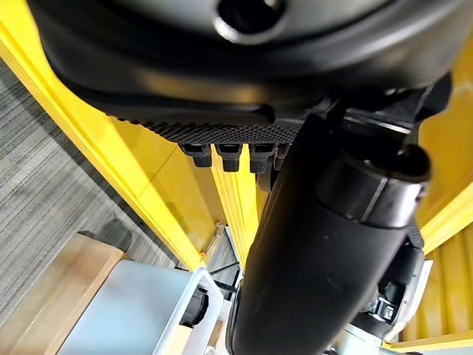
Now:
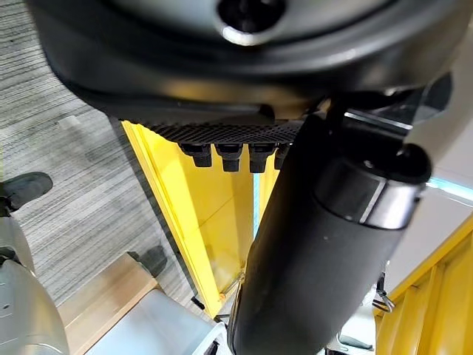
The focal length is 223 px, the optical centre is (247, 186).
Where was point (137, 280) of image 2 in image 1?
[98, 255]
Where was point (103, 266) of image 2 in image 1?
[53, 252]
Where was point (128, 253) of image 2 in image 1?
[79, 233]
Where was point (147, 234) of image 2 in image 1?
[94, 207]
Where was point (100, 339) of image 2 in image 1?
[76, 322]
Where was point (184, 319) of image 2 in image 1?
[164, 269]
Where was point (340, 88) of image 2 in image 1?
on the gripper
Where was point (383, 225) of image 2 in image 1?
on the gripper
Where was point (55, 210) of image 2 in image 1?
out of view
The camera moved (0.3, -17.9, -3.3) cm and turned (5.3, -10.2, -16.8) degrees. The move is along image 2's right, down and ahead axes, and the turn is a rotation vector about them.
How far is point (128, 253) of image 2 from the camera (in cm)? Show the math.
Same point in image 1: (79, 233)
Lens distortion: small
Corrected for the turn = (79, 233) rotated by (-5.3, 10.2, 16.8) degrees = (124, 208)
Parallax in y = 208 - 253 = -45 px
Pixels from centre = 208 - 186 = 22 px
Depth = (focal length · move down - pixels from centre · move ahead) / parallax = (223 · (-17.9) - 22 · (-3.3)) / (-45) = (-3991.7 - (-72.6)) / (-45) = -3919.1 / (-45) = 87.1 cm
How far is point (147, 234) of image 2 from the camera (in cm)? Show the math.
Same point in image 1: (94, 207)
Lens distortion: small
Corrected for the turn = (94, 207) rotated by (-5.3, 10.2, 16.8) degrees = (143, 189)
Parallax in y = 189 - 234 = -45 px
Pixels from centre = 189 - 186 = 3 px
Depth = (focal length · move down - pixels from centre · move ahead) / parallax = (223 · (-17.9) - 3 · (-3.3)) / (-45) = (-3991.7 - (-9.9)) / (-45) = -3981.8 / (-45) = 88.5 cm
